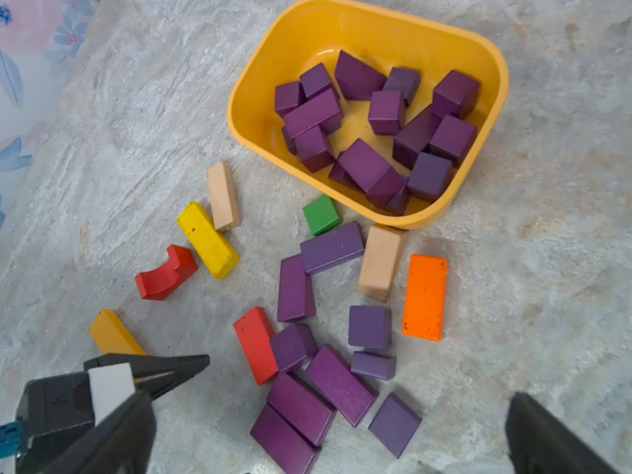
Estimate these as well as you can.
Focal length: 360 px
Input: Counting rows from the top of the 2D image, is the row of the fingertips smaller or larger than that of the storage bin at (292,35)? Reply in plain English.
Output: The row number is larger for the fingertips.
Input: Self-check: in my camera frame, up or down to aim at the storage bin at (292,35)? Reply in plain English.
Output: As shown by the wrist cam, the gripper reaches the storage bin at (292,35) in aim by moving up.
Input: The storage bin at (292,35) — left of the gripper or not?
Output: Yes.
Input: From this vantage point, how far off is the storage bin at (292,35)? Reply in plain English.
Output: Seen from the camera, the storage bin at (292,35) lies at a depth of 0.353 m.
